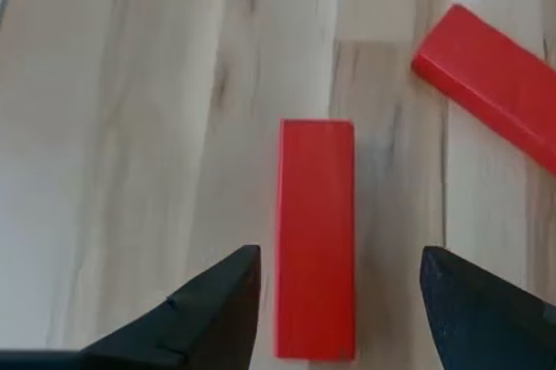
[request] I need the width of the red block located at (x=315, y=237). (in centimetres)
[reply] 2.4 centimetres.
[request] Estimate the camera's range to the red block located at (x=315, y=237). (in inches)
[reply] 5.3 inches.
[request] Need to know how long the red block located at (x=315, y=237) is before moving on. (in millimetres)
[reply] 74 millimetres.
